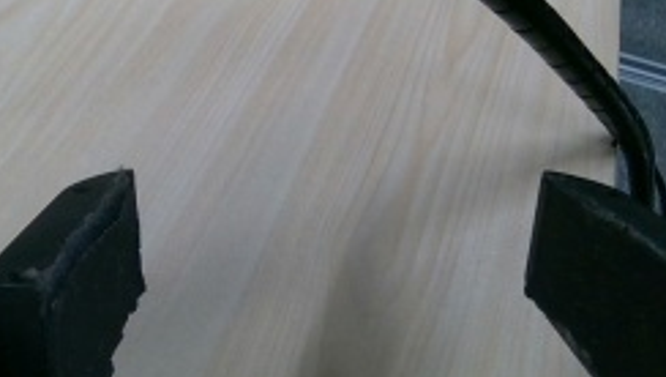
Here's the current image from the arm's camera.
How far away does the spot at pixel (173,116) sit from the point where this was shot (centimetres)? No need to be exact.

Roughly 21 centimetres.

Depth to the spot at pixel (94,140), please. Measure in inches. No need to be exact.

Somewhere near 8 inches.

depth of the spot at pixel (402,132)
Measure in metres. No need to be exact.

Somewhere near 0.22 metres.

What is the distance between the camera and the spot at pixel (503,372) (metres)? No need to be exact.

Roughly 0.17 metres.

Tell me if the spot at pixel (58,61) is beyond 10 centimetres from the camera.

Yes.

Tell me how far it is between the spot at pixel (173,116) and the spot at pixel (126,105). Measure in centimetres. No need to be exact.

I get 2 centimetres.

